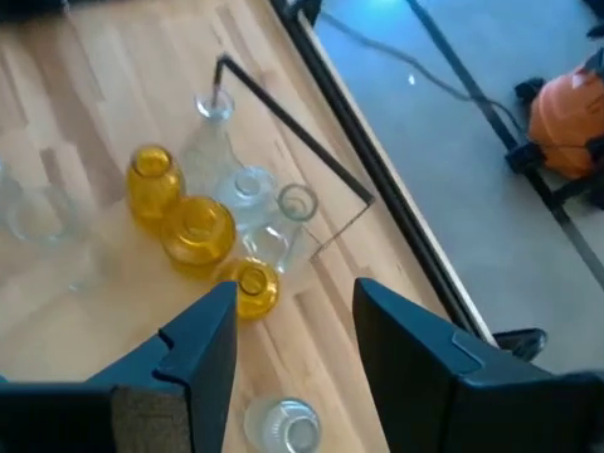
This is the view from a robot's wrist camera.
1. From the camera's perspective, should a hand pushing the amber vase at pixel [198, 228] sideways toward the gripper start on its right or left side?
left
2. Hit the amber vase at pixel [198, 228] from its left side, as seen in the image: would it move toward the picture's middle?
yes
